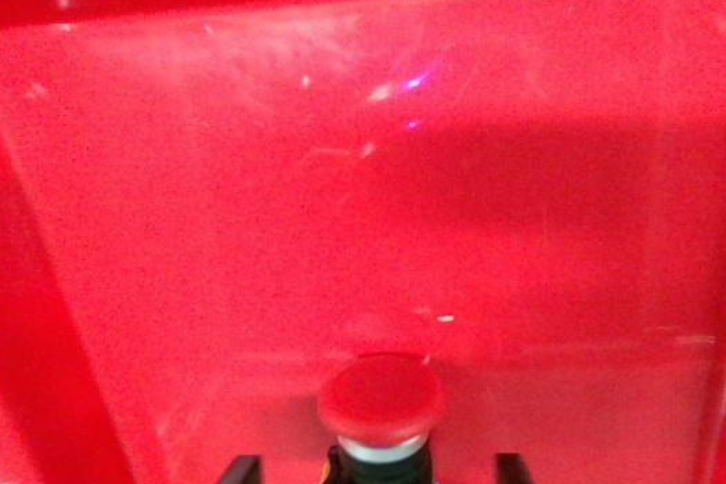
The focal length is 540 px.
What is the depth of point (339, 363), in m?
0.180
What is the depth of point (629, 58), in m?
0.138
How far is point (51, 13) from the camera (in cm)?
14.0
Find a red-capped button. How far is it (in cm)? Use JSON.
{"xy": [383, 401], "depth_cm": 15.9}
